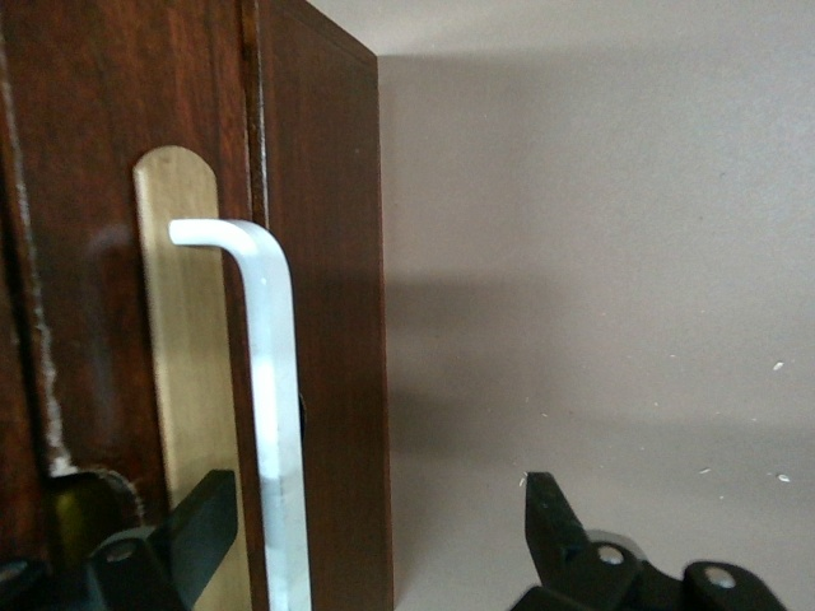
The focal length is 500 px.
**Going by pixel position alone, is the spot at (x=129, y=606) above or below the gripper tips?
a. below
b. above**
a

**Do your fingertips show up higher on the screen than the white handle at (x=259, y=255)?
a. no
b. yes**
a

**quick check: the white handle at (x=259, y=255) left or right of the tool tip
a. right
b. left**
b

